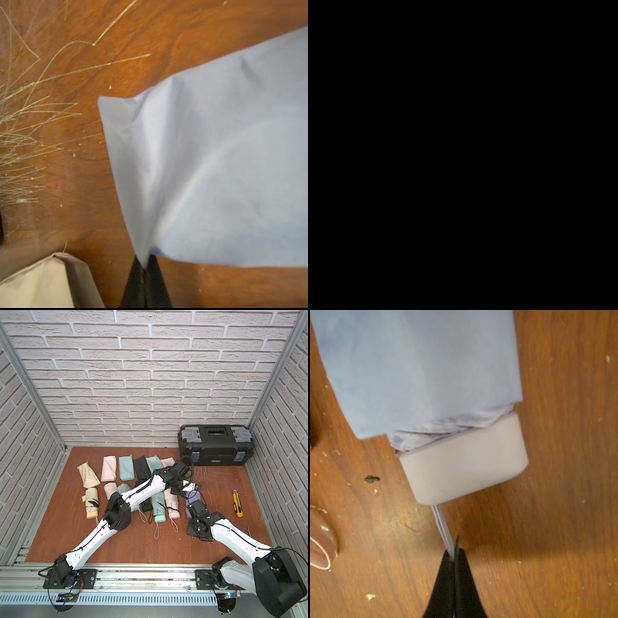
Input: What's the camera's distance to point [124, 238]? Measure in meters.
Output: 0.123 meters.
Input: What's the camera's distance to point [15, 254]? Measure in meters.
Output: 0.177 meters.
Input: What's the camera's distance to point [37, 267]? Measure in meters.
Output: 0.136 meters.
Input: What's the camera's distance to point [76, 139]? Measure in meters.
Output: 0.133 meters.
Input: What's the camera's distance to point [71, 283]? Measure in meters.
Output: 0.117 meters.
